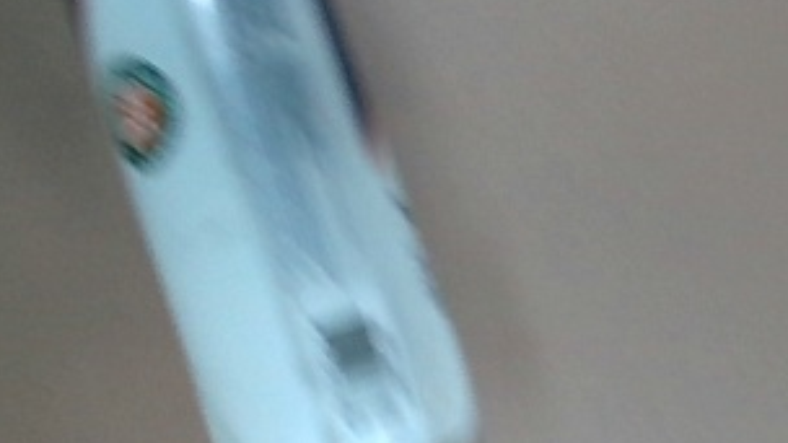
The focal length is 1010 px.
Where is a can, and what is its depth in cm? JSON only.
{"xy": [317, 340], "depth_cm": 27.1}
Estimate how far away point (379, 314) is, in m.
0.279
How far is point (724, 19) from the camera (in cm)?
34.1
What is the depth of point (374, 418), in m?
0.276
